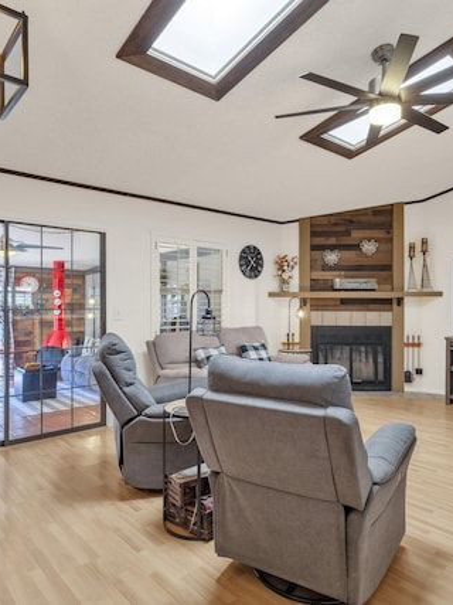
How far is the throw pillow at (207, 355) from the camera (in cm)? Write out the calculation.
Endpoints: (194, 363), (222, 345)
Actual size ≈ 40.5 cm
Size in pixels = sqrt((222 - 194)^2 + (363 - 345)^2) = 33 px
Focal length ≈ 430 px
Depth = focal length * actual size / size in pixels = 430 * 40.5 / 33 = 527.7 cm
